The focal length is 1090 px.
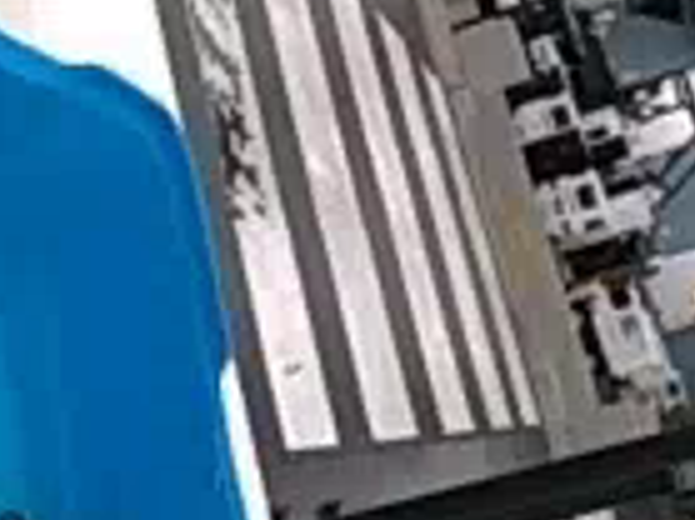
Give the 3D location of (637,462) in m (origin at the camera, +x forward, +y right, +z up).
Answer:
(1.613, 0.423, -0.294)

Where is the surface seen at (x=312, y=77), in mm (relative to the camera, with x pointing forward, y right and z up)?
(3952, -130, 673)

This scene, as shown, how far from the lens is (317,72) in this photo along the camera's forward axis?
403.7 centimetres

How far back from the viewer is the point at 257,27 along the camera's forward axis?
11.551ft

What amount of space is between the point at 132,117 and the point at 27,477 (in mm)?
158

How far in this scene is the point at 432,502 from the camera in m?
1.697

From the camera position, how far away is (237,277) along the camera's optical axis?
2770mm

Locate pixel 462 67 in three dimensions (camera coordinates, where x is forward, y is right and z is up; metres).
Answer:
(7.312, 0.777, 1.313)

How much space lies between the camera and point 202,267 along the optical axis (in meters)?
0.490

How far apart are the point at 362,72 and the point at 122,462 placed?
4413 mm

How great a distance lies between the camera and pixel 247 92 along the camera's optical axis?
3.226 meters

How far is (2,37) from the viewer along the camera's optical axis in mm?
396

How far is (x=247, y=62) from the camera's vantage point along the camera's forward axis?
3.308 meters

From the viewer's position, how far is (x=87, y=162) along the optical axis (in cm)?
48.4
